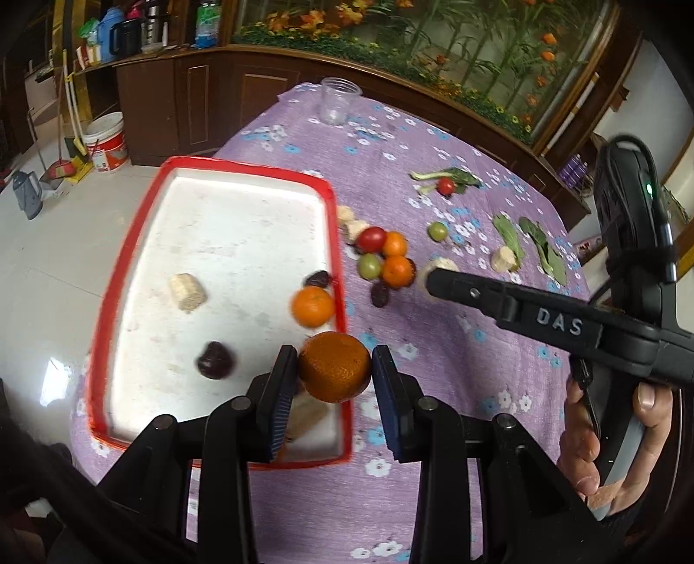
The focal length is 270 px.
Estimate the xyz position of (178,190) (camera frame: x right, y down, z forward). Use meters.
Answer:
(-0.182, -0.110, 0.263)

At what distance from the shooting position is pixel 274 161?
35.8cm

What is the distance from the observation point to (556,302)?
7.6 cm

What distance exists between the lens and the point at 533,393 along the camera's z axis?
26.7cm

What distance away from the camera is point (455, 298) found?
0.14 metres

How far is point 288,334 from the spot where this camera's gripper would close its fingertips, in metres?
0.11

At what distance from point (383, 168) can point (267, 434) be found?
0.43 metres

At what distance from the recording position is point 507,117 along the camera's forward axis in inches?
40.63

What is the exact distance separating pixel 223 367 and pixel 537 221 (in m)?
0.74

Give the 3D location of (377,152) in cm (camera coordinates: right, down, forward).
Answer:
(8.0, -24.1, 44.1)

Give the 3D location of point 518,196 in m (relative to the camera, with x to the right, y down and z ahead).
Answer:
(0.502, -0.239, 0.569)

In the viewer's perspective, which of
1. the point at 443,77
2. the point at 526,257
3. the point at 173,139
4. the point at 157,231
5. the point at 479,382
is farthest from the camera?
the point at 173,139

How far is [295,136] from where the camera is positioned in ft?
1.34

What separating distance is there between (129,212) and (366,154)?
134.2 cm

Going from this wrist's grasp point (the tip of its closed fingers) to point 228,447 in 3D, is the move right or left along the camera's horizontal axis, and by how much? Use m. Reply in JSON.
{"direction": "left", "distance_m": 0.027}

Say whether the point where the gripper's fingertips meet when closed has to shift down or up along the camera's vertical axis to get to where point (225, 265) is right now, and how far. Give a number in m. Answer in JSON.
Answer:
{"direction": "up", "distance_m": 0.053}

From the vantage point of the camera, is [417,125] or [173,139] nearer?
[417,125]

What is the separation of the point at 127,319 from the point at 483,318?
39.8cm

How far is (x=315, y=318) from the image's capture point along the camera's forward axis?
221mm

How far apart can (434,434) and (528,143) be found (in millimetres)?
1761

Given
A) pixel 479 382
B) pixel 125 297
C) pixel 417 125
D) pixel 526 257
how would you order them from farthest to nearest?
pixel 417 125, pixel 526 257, pixel 479 382, pixel 125 297

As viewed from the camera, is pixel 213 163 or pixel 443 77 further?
pixel 443 77

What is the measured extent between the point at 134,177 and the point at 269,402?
5.921 ft

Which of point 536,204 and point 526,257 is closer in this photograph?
point 526,257

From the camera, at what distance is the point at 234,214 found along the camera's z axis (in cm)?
27.3

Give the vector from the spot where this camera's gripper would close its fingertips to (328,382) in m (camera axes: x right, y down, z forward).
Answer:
(-0.002, 0.007, -0.023)

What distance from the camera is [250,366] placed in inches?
8.06
